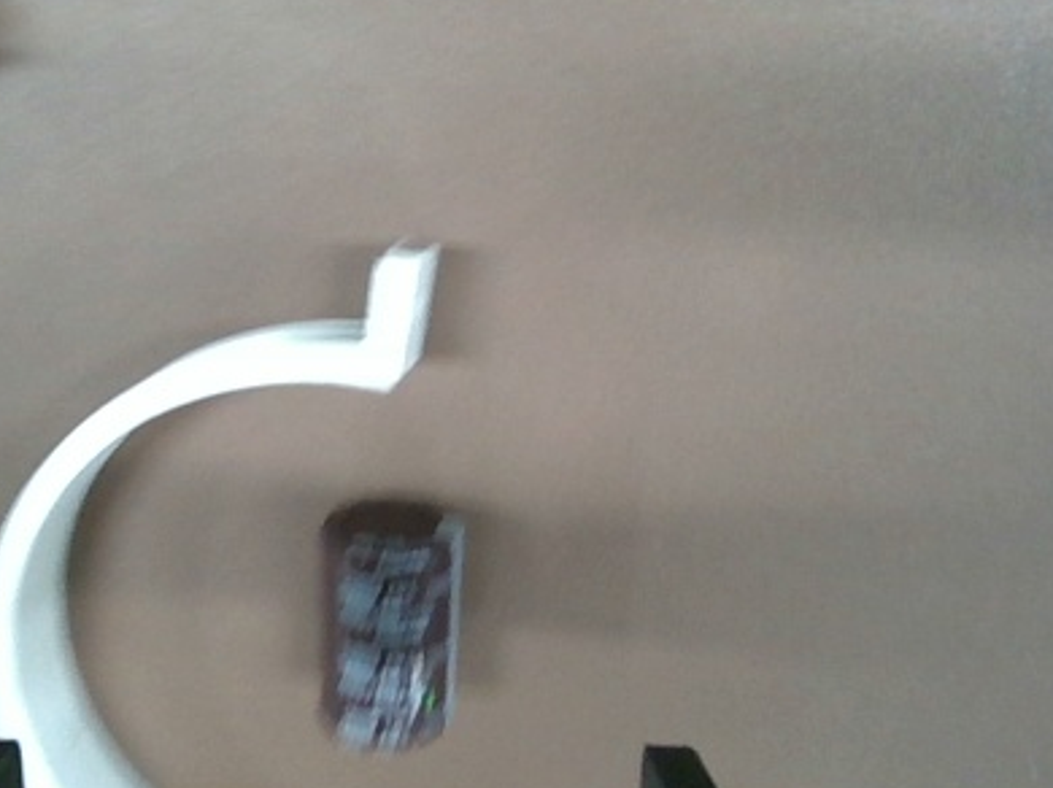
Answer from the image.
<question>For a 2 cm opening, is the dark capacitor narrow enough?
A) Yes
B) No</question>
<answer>B)</answer>
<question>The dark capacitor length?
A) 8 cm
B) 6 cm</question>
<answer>B)</answer>
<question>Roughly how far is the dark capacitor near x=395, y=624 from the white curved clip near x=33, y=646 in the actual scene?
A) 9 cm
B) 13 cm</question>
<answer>A)</answer>
